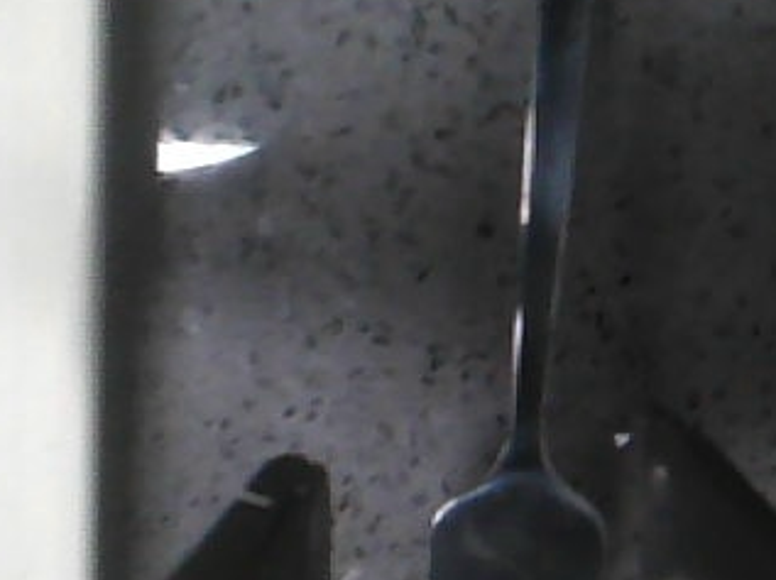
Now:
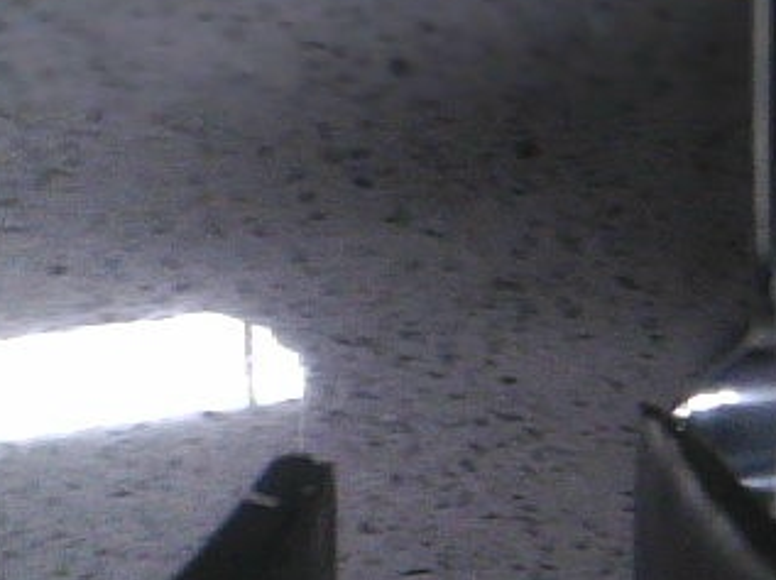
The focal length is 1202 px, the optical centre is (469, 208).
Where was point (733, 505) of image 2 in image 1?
on the gripper
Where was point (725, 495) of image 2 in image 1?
on the gripper
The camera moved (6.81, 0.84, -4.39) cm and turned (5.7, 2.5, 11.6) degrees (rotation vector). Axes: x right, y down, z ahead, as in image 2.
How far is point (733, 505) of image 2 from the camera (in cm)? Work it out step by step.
Same point in image 1: it moves with the camera, so can't triangulate
Estimated depth ≈ 9.8 cm
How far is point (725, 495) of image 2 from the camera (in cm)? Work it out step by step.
Same point in image 1: it moves with the camera, so can't triangulate
Estimated depth ≈ 10.0 cm
